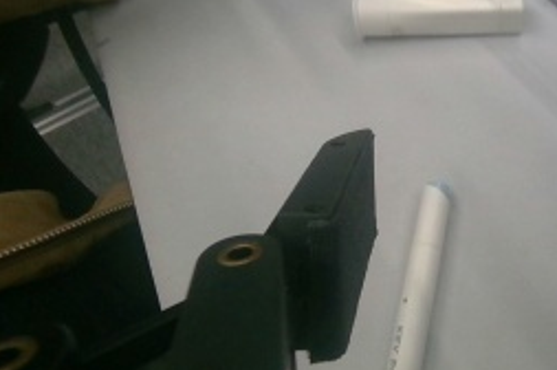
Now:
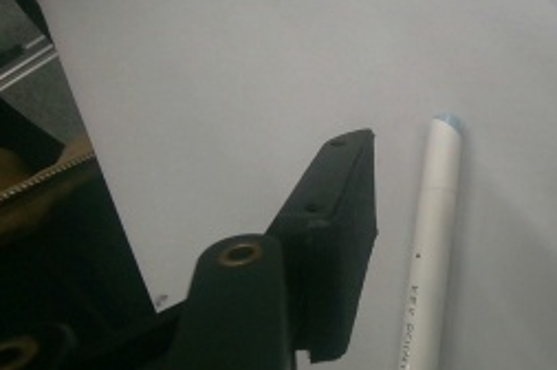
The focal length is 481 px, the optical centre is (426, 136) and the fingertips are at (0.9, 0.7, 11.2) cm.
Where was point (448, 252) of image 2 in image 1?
[431, 300]
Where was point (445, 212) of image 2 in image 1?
[431, 266]
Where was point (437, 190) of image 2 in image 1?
[425, 246]
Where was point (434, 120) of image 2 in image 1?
[428, 185]
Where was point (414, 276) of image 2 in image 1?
[401, 317]
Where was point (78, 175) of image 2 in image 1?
[116, 220]
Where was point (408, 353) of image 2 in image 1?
out of view
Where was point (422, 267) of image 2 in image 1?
[409, 309]
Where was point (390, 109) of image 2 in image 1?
[390, 175]
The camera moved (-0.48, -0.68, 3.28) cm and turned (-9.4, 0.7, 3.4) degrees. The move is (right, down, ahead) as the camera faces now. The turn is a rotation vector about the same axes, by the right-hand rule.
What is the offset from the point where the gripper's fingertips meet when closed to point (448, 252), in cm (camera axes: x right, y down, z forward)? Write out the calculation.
In image 1: (431, 300)
Lens distortion: small
Without the rotation = (431, 300) rotated by (9.4, -0.7, -3.4) degrees = (432, 216)
Shift in y = 216 − 252 = -36 px
Pixels from centre = 216 − 136 = 80 px
Depth = (focal length × move down − pixels from centre × move ahead) ÷ shift = (481 × (-0.68) − 80 × 3.28) ÷ (-36) = (-327.08 − 262.4) ÷ (-36) = -589.48 ÷ (-36) = 16.4 cm
Right of the camera = (x − centre x) × depth ÷ focal length = (448 − 426) × 16.4 ÷ 481 = 0.8 cm
Down from the camera = (y − centre y) × depth ÷ focal length = (252 − 136) × 16.4 ÷ 481 = 4.0 cm
From the fingertips = (right, down, depth) − fingertips = (0.8, 4.0, 16.4) − (0.9, 0.7, 11.2) = (-0.1, 3.3, 5.2) cm
Between the fingers? no
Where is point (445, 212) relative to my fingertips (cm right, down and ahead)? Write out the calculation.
In image 1: (431, 266)
Lens distortion: small
Without the rotation = (431, 266) rotated by (9.4, -0.7, -3.4) degrees = (430, 184)
Shift in y = 184 − 212 = -28 px
Pixels from centre = 184 − 136 = 48 px
Depth = (focal length × move down − pixels from centre × move ahead) ÷ shift = (481 × (-0.68) − 48 × 3.28) ÷ (-28) = (-327.08 − 157.44) ÷ (-28) = -484.52 ÷ (-28) = 17.3 cm
Right of the camera = (x − centre x) × depth ÷ focal length = (445 − 426) × 17.3 ÷ 481 = 0.7 cm
Down from the camera = (y − centre y) × depth ÷ focal length = (212 − 136) × 17.3 ÷ 481 = 2.7 cm
From the fingertips = (right, down, depth) − fingertips = (0.7, 2.7, 17.3) − (0.9, 0.7, 11.2) = (-0.2, 2.0, 6.1) cm
Between the fingers? no
